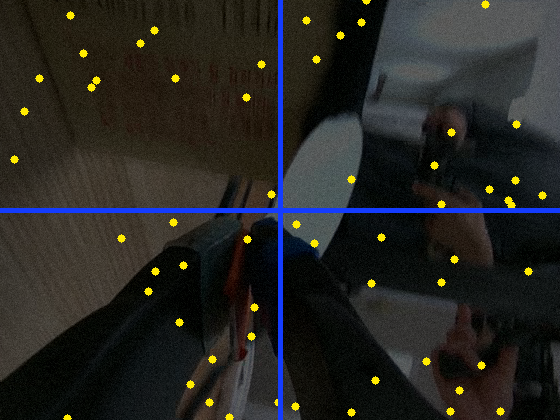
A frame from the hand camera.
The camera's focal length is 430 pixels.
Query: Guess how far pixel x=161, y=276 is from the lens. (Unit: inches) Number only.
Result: 3.5
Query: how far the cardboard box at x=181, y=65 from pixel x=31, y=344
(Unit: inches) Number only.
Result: 5.2
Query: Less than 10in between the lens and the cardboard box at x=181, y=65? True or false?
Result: True.
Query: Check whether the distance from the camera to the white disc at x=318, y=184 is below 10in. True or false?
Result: True.
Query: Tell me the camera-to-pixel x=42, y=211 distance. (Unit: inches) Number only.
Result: 6.7
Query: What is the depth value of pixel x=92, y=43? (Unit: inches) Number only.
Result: 5.7
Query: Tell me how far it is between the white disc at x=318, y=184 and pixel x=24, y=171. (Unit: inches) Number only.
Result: 4.3
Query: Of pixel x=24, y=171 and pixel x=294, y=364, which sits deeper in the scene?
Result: pixel x=24, y=171
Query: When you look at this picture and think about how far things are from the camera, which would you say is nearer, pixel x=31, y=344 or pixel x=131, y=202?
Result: pixel x=31, y=344
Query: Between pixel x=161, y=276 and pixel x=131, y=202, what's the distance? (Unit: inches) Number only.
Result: 6.6
